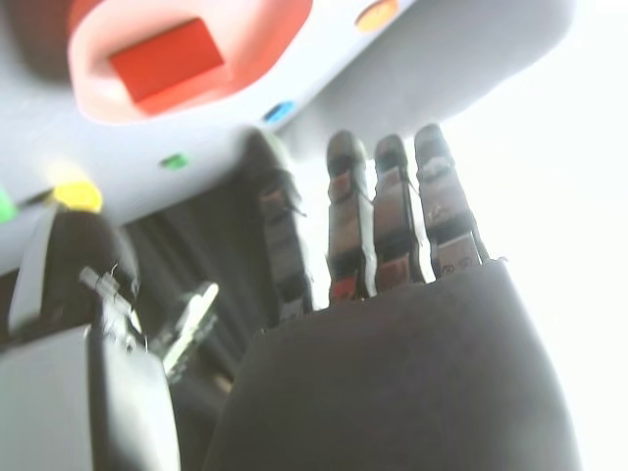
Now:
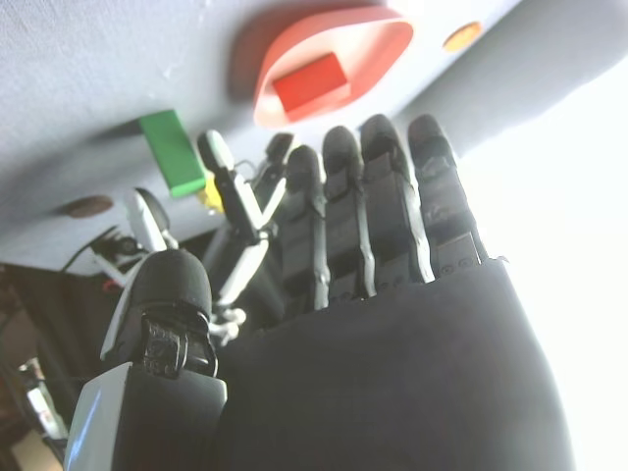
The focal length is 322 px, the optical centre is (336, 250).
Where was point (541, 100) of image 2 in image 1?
[462, 96]
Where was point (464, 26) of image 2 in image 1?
[378, 1]
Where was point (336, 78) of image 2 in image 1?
[207, 55]
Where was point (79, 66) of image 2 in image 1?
out of view
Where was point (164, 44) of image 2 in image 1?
out of view
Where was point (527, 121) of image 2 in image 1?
[447, 118]
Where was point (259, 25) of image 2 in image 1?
out of view
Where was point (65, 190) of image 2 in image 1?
out of view
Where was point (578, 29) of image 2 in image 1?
[503, 17]
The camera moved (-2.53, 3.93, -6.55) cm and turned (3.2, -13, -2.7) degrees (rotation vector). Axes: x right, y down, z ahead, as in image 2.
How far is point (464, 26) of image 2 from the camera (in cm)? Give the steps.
Match in image 1: (378, 1)
Lens distortion: small
With the camera's turn undone = (378, 1) rotated by (-3.2, 13, 2.7) degrees = (464, 19)
Parallax in y = 19 - 26 = -7 px, too small to triangulate
Depth ~ 33.2 cm
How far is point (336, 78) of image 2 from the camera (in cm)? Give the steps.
Match in image 1: (207, 55)
Lens distortion: small
With the camera's turn undone = (207, 55) rotated by (-3.2, 13, 2.7) degrees = (296, 85)
Parallax in x = 296 - 336 = -40 px
Pixels from centre = 296 - 336 = -40 px
Depth = (focal length * move right - pixels from centre * move ahead) / parallax = (322 * (-2.53) - (-40) * (-6.55)) / (-40) = (-814.66 - 262) / (-40) = -1076.66 / (-40) = 26.9 cm
